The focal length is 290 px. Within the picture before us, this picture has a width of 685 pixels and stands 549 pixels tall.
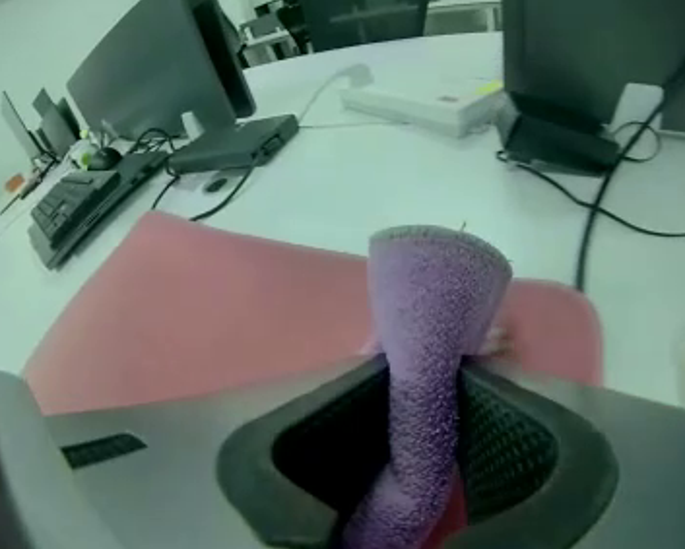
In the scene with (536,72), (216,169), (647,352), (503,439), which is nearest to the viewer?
(503,439)

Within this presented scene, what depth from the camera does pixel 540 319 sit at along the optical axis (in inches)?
4.82

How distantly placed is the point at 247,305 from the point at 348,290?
70 millimetres

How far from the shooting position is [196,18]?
307mm

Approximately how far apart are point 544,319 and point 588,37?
8.41 inches

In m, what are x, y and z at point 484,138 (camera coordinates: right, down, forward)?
(0.130, -0.126, 0.232)

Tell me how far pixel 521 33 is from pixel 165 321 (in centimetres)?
35.9

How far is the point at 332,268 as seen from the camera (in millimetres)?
194

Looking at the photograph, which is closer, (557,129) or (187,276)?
(557,129)

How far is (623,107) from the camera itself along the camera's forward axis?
0.14 m

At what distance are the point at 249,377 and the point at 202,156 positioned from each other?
0.32m

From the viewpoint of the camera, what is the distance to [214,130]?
0.42 metres

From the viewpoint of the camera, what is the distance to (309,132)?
14.34 inches

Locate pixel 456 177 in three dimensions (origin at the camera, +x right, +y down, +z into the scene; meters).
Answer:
(0.089, -0.076, 0.211)

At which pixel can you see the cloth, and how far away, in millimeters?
[435, 299], 92 millimeters

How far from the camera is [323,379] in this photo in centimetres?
9.0

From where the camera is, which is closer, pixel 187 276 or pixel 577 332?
pixel 577 332

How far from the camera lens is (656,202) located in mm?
122
